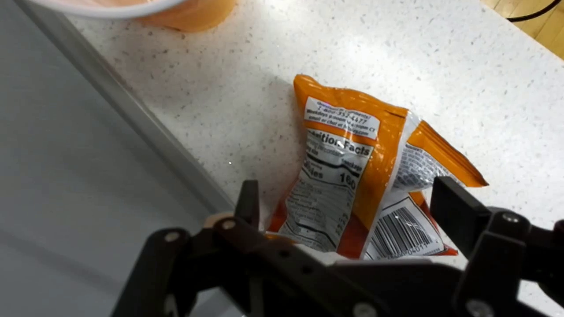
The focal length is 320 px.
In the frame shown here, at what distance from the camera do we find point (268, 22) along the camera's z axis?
0.205 m

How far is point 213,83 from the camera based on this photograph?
0.690 feet

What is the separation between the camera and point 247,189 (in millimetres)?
144

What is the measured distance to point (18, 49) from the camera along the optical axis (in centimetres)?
19.8

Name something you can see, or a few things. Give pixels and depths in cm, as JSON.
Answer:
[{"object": "snack bag", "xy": [339, 175], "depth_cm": 17.3}]

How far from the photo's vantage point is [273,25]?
8.09 inches

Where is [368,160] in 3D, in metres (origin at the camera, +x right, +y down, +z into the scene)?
(0.042, 0.003, 0.164)

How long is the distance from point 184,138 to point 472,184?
0.574 feet

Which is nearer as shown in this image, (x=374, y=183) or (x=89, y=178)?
(x=374, y=183)

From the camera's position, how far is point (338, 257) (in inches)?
9.17

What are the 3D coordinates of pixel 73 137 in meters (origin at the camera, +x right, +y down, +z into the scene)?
(-0.137, -0.011, 0.209)

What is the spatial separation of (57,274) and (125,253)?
1.95 inches

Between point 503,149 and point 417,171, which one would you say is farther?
point 503,149

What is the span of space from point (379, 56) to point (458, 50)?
2.11 inches

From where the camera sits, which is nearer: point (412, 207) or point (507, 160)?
point (412, 207)

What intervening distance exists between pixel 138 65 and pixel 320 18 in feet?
0.397

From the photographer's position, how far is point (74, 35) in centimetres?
18.6

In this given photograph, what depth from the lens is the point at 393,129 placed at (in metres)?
0.171
